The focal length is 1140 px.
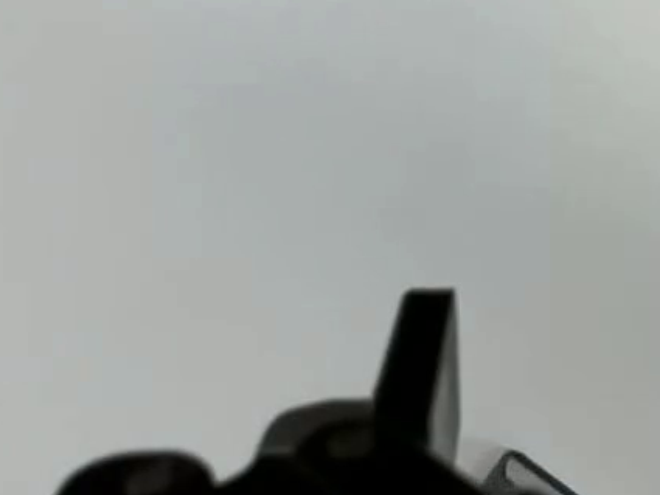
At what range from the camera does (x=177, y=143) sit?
64.1cm

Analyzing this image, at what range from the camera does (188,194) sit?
25.33 inches

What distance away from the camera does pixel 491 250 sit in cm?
59.3

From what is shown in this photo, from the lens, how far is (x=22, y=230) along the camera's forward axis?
2.226 feet

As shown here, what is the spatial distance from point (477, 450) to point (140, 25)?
0.956ft

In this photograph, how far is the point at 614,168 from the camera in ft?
1.858

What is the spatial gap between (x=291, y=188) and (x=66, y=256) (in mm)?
137

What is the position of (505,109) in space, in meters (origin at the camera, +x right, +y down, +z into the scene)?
(0.090, -0.071, 0.581)

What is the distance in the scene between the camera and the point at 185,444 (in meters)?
0.665

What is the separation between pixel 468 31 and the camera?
22.90 inches

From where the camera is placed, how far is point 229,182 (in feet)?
2.083

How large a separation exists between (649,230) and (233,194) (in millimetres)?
224

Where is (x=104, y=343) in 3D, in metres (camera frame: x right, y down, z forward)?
(-0.121, 0.053, 0.672)

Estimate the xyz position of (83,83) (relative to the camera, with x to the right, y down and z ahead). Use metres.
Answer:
(-0.130, -0.090, 0.654)

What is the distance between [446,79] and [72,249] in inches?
9.12

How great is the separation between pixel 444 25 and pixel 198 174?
0.518ft

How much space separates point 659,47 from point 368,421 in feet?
1.549

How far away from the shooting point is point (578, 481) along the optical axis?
1.956 feet
